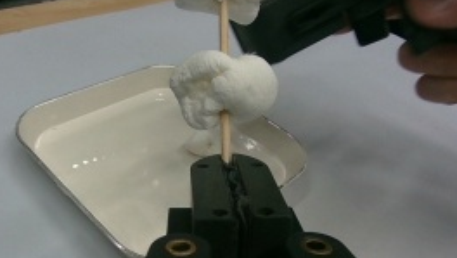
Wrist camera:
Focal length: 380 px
Prompt: To drag the white tray at <104, 135> toward the centre of the photo, which way should it be pulled, right or left?
Response: Right.

Prompt: Which way should a virtual pan shift the view, left or right, so that the white tray at <104, 135> drifts toward the centre?
Response: Left.

